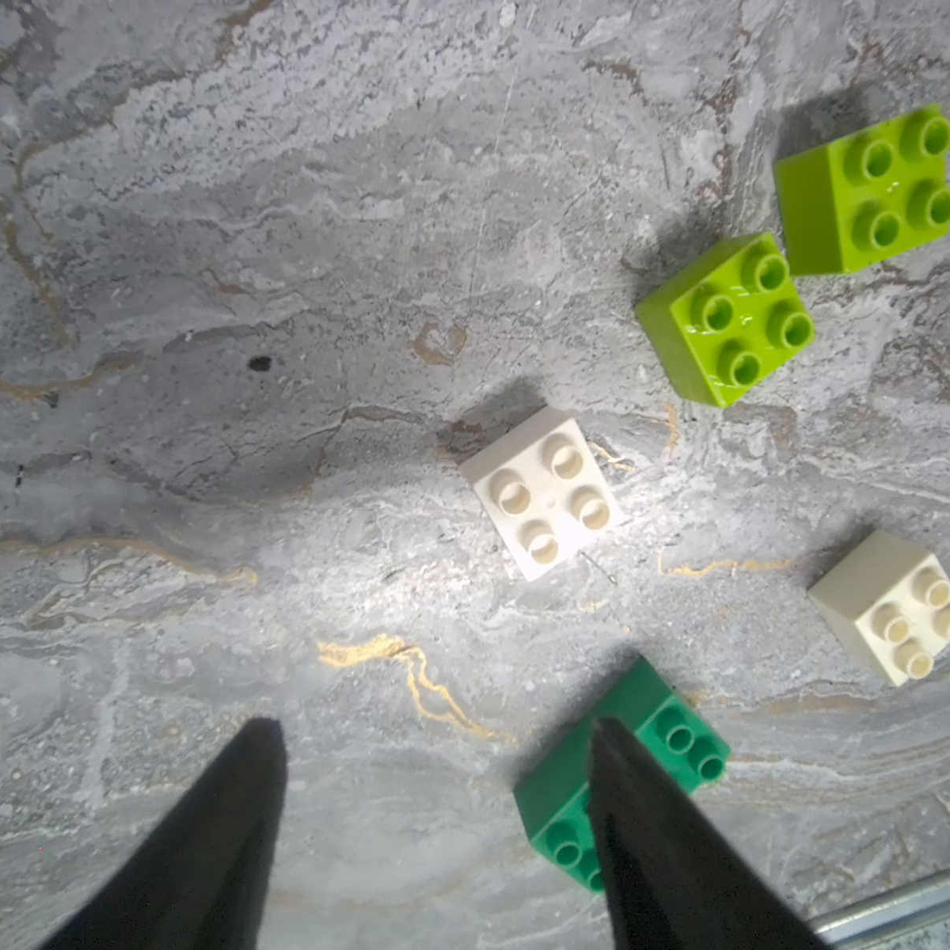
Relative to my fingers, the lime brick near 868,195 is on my right.
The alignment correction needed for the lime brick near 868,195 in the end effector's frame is 11.1 centimetres right and 8.2 centimetres up.
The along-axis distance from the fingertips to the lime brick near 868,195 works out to 8.9 centimetres.
